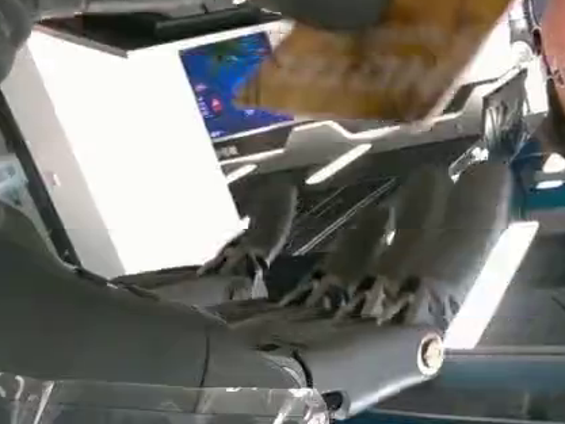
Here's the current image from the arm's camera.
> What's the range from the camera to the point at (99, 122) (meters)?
3.356 meters.
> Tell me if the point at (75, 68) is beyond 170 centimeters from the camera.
Yes.
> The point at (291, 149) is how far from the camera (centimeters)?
661.9 centimeters.
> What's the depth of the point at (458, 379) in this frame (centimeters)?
244.7 centimeters.
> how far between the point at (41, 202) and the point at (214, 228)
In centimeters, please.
96.4 centimeters.
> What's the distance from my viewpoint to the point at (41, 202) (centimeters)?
359.7 centimeters.
